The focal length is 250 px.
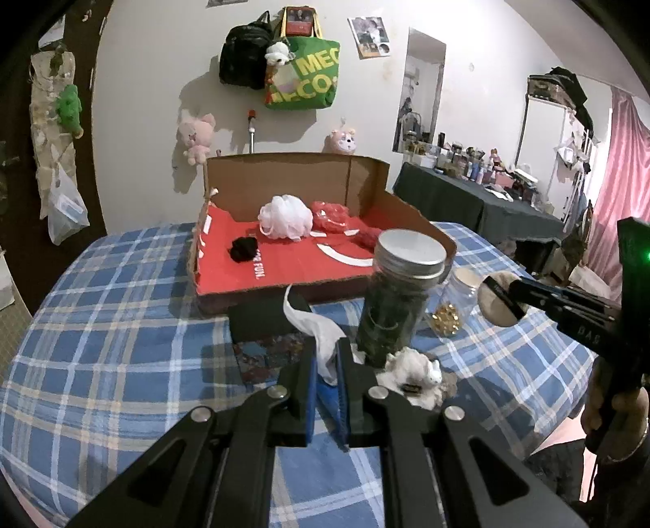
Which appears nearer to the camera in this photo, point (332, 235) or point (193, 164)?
point (332, 235)

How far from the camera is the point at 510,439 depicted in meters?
0.16

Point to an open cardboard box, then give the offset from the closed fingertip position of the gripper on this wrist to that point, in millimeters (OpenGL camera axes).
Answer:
(284, 179), offset (-78, 233, -318)

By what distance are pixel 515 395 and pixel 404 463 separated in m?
0.27

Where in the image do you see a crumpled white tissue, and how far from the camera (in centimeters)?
(317, 329), 13.8 centimeters

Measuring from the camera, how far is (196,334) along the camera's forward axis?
0.798ft

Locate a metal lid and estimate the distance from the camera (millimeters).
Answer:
(410, 250), 179 millimeters

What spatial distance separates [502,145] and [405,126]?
1.02m

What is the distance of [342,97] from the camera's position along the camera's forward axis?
3.451 feet

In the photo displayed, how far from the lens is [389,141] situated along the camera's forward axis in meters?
1.27

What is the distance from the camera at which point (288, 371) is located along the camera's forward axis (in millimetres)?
95

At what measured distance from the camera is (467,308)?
10.09 inches

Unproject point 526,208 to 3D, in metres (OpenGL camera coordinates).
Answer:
(1.203, 0.435, -1.081)

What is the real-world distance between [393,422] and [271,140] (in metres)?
1.33

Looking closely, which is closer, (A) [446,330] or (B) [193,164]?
(A) [446,330]

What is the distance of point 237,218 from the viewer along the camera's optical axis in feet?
1.52

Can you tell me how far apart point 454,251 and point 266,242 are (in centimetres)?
30.2

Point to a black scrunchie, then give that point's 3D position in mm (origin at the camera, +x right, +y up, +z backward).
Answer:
(244,248), at (-117, 48, -346)

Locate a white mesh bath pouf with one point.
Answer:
[284,217]

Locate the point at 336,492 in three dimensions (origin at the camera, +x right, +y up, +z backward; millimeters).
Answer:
(8, -157, -136)

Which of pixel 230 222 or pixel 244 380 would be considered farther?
pixel 230 222

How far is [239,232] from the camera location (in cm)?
43.6

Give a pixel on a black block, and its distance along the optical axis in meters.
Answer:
(260, 321), 0.187 meters
